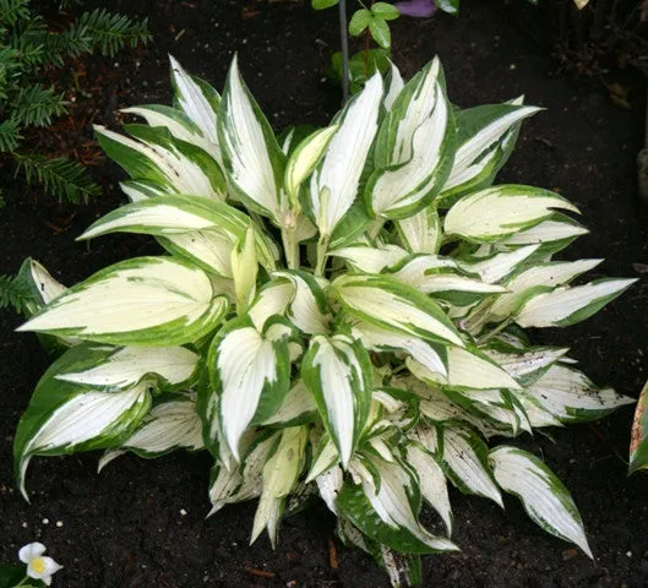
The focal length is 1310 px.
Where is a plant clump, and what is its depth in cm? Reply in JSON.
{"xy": [328, 314], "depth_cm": 97.6}
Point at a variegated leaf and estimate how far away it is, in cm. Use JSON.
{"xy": [136, 304], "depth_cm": 92.3}
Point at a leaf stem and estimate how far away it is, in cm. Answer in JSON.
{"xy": [290, 248], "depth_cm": 102.6}
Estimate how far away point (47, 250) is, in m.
1.182
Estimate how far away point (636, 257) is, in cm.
118.9
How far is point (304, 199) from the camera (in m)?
0.983
